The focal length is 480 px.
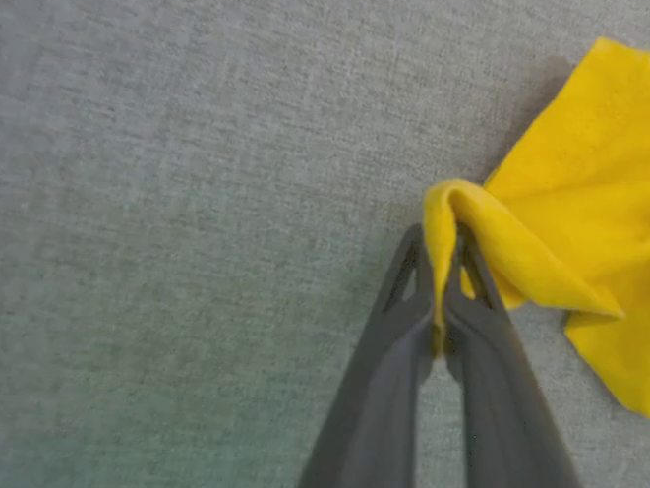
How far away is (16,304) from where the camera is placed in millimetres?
102

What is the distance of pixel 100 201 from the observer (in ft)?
0.341

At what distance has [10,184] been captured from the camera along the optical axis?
0.102 metres

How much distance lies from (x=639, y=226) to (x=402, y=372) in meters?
0.083

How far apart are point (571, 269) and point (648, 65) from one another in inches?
2.29

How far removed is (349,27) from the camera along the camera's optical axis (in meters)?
0.114

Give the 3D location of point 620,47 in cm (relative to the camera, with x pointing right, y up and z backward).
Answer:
(7.6, 5.1, -10.8)

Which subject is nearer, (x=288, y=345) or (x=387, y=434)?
(x=387, y=434)

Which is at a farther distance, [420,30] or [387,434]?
[420,30]

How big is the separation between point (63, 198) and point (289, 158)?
44mm

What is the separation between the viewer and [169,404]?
0.106 meters

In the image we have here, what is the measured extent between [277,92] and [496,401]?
3.16 inches

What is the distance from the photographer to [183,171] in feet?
0.349

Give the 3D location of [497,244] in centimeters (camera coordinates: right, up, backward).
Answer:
(3.5, 0.0, -9.4)

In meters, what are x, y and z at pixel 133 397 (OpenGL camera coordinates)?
(-0.037, -0.030, -0.105)

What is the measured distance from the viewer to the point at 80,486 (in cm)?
10.4

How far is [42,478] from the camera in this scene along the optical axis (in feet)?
0.338

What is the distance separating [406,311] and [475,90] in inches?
2.75

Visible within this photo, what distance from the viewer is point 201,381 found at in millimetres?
106

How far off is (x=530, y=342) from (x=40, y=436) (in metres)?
0.108
